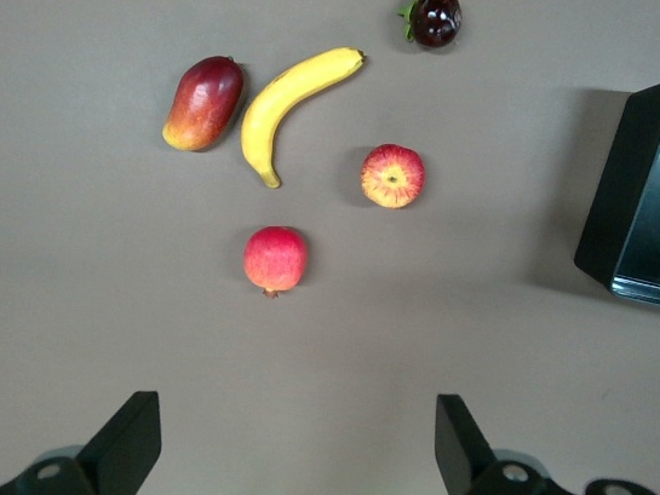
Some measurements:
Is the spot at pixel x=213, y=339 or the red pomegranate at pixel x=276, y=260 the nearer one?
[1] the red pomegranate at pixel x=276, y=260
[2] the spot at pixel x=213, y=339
[1] the red pomegranate at pixel x=276, y=260
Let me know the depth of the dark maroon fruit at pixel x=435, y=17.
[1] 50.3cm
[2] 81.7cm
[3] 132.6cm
[1] 50.3cm
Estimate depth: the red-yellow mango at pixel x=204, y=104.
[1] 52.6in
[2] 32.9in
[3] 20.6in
[3] 20.6in
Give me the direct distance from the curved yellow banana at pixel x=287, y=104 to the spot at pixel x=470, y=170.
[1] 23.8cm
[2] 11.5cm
[1] 23.8cm
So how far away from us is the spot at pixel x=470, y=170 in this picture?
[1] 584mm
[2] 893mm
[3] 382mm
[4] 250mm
[1] 584mm
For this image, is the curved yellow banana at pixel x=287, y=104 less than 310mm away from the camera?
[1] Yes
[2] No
[2] No
